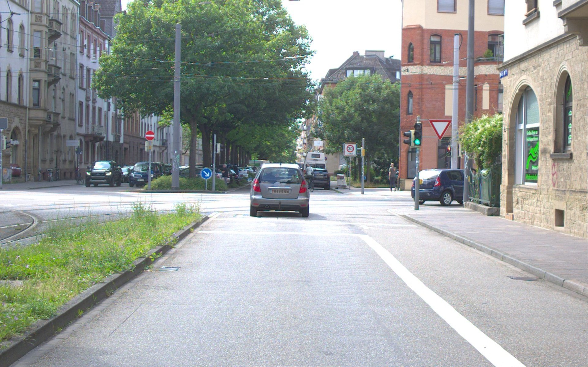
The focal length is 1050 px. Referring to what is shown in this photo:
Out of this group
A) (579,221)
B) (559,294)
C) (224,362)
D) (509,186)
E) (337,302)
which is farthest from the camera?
(509,186)

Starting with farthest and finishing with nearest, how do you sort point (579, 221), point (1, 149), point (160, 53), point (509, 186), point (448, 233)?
point (1, 149) > point (160, 53) > point (509, 186) > point (448, 233) > point (579, 221)

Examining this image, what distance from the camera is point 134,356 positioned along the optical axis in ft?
27.6

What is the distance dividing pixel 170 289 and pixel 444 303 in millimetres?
3393

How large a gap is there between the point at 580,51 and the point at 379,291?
12768 mm

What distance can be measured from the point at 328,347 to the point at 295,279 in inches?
203

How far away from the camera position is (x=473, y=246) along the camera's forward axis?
69.4ft

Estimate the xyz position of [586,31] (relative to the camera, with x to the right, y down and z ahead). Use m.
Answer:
(5.77, -2.89, 20.58)

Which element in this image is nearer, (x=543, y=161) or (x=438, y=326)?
(x=438, y=326)

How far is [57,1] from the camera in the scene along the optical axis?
79.2 metres

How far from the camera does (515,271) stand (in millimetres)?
16567

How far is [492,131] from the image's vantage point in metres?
33.7

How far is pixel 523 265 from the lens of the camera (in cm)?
1734

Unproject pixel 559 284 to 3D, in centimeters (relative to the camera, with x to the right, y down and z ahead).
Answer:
(381, 149, 1496)

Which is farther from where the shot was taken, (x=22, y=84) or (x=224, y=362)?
(x=22, y=84)

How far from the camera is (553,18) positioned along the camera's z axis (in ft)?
86.5

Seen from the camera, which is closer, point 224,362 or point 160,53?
point 224,362

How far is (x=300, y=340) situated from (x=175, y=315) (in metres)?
1.91

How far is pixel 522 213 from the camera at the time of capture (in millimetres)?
29297

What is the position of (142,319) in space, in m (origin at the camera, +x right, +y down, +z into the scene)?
(-1.48, 1.38, 10.39)

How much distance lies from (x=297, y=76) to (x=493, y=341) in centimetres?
6693

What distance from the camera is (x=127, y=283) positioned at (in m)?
13.3

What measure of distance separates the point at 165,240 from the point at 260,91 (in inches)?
2149
